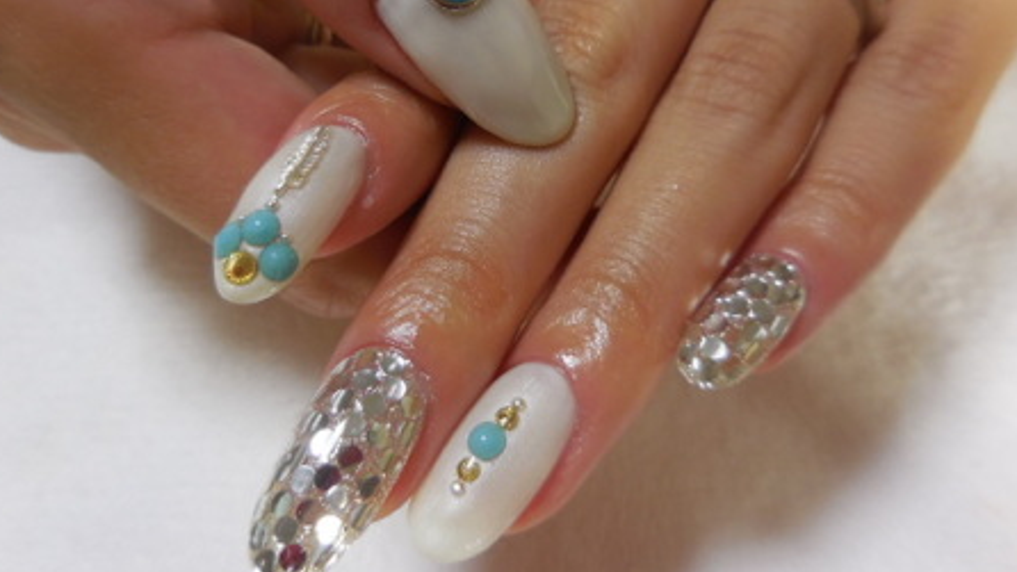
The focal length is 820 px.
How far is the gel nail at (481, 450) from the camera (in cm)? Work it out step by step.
Opposite edges: (558, 367), (430, 557)
Physical span: about 2.3 cm
Span in the image = sqrt((558 - 430)^2 + (557 - 367)^2) = 229 px
Distance from the camera = focal length * physical span / span in the image = 820 * 2.3 / 229 = 8.2 cm
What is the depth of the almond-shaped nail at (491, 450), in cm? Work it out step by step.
Opposite edges: (561, 370), (428, 556)
Physical span: about 2.3 cm
Span in the image = sqrt((561 - 428)^2 + (556 - 370)^2) = 229 px
Distance from the camera = focal length * physical span / span in the image = 820 * 2.3 / 229 = 8.2 cm
